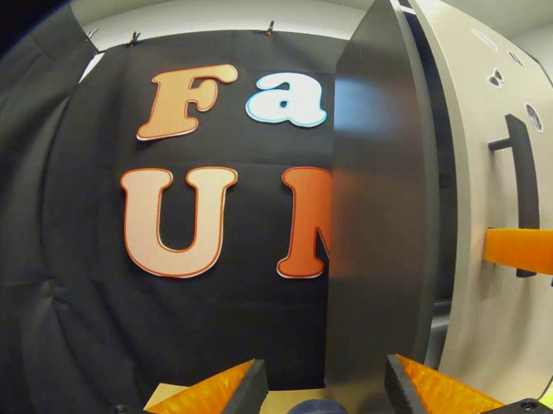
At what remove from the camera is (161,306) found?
58.0cm

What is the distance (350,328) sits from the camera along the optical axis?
34.5 cm

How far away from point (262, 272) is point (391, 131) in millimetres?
451

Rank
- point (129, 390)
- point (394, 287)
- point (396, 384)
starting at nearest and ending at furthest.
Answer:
point (396, 384) → point (394, 287) → point (129, 390)

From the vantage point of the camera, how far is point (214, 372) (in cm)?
56.0

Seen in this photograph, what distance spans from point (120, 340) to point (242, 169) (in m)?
0.639

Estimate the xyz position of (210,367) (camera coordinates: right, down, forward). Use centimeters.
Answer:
(-19.6, 46.3, 56.2)

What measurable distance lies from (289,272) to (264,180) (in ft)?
0.820

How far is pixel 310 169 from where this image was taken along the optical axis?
623 mm

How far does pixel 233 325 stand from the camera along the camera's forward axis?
575 millimetres

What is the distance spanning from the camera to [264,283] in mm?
587

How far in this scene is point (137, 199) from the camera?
0.615 metres

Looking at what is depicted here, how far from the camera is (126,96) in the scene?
683mm

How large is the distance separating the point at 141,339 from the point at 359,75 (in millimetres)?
848

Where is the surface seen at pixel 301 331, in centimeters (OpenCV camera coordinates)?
(5.3, 34.2, 57.3)

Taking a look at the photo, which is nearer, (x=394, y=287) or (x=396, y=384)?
(x=396, y=384)

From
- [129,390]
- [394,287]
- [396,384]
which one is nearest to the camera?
[396,384]

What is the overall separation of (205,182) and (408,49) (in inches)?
20.47

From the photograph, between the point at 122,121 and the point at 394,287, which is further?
the point at 122,121

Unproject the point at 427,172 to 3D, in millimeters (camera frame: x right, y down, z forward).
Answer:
(126, -38, 197)

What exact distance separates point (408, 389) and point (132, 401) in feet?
2.984

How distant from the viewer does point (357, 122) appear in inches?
15.43

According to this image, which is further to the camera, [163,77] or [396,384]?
[163,77]
